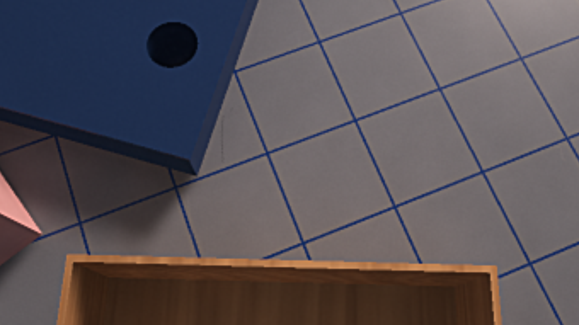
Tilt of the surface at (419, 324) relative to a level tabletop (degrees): 0
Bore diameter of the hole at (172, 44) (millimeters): 23
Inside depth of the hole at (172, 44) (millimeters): 22
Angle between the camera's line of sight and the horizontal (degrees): 74
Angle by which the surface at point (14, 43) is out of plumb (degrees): 90
